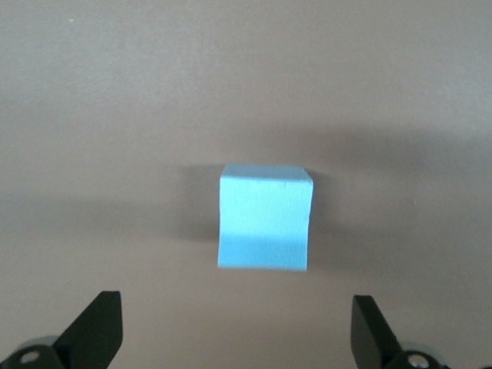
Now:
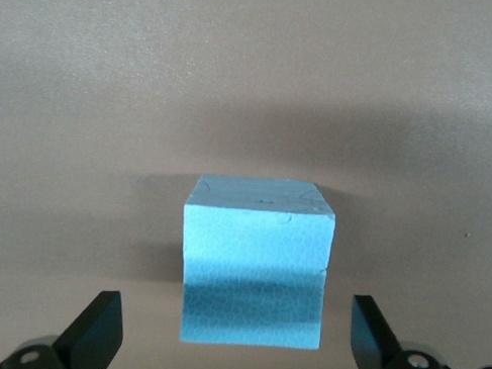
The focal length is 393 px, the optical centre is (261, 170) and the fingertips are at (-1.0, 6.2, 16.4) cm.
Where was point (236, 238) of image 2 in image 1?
[252, 198]
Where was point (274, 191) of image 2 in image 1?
[275, 171]
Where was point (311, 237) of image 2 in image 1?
[298, 195]
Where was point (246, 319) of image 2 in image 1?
[259, 253]
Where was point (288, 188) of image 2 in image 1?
[285, 169]
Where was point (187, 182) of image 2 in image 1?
[217, 169]
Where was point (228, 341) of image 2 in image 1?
[249, 265]
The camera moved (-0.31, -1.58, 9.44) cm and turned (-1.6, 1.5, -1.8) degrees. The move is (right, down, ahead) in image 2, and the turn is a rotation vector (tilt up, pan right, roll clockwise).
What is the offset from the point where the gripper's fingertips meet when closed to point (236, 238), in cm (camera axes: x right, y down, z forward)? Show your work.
In image 1: (252, 198)
Lens distortion: small
With the camera's turn undone = (252, 198) rotated by (1.6, -1.5, 1.8) degrees = (241, 187)
Parallax in y = 187 - 238 = -51 px
Pixels from centre = 187 - 170 = 17 px
Depth = (focal length · move down - pixels from centre · move ahead) / parallax = (393 · (-1.58) - 17 · 9.44) / (-51) = (-620.94 - 160.48) / (-51) = -781.42 / (-51) = 15.3 cm
Right of the camera = (x - centre x) · depth / focal length = (236 - 261) · 15.3 / 393 = -1.0 cm
Down from the camera = (y - centre y) · depth / focal length = (238 - 170) · 15.3 / 393 = 2.6 cm
From the fingertips = (right, down, depth) - fingertips = (-1.0, 2.6, 15.3) - (-1.0, 6.2, 16.4) = (0.0, -3.6, -1.1) cm
If I closed now, would that point be between the fingertips? no
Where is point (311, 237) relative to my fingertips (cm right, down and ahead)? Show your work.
In image 1: (298, 195)
Lens distortion: small
With the camera's turn undone = (298, 195) rotated by (1.6, -1.5, 1.8) degrees = (287, 185)
Parallax in y = 185 - 237 = -52 px
Pixels from centre = 185 - 170 = 15 px
Depth = (focal length · move down - pixels from centre · move ahead) / parallax = (393 · (-1.58) - 15 · 9.44) / (-52) = (-620.94 - 141.6) / (-52) = -762.54 / (-52) = 14.7 cm
Right of the camera = (x - centre x) · depth / focal length = (311 - 261) · 14.7 / 393 = 1.9 cm
Down from the camera = (y - centre y) · depth / focal length = (237 - 170) · 14.7 / 393 = 2.5 cm
From the fingertips = (right, down, depth) - fingertips = (1.9, 2.5, 14.7) - (-1.0, 6.2, 16.4) = (2.9, -3.7, -1.7) cm
If I closed now, would that point be between the fingertips? no
